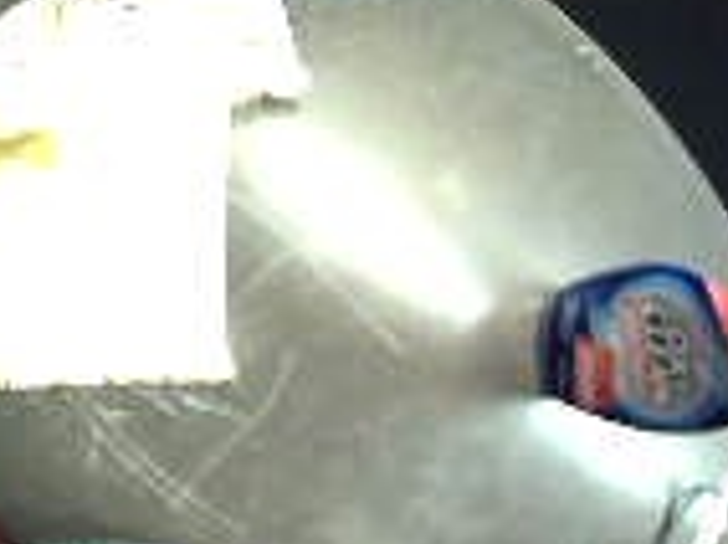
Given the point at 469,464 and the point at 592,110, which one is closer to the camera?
the point at 469,464

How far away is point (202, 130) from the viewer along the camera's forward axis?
0.772 ft

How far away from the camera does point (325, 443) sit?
222mm

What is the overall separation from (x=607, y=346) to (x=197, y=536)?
270 millimetres

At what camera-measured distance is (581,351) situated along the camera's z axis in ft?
0.69

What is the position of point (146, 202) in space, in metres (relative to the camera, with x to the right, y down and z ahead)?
(-0.128, -0.049, 0.217)

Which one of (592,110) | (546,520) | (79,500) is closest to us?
(79,500)

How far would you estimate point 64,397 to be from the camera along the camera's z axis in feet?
0.63

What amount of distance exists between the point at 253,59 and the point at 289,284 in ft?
0.53

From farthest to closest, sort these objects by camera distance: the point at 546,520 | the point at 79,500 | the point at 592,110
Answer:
the point at 592,110 > the point at 546,520 > the point at 79,500

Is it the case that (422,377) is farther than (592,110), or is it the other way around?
(592,110)

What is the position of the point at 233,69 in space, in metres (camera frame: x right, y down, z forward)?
(-0.079, -0.141, 0.245)

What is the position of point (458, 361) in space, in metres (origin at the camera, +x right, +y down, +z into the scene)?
(0.064, 0.056, 0.253)

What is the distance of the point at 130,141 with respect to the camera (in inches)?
8.68

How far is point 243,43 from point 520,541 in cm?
41.2

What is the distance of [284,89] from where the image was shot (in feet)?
0.84

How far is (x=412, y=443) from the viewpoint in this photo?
0.23 metres

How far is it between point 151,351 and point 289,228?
11.3cm

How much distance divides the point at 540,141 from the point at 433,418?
0.24 metres

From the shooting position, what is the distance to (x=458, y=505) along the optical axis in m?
0.23

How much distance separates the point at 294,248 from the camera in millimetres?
241

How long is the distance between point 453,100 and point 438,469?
10.54 inches
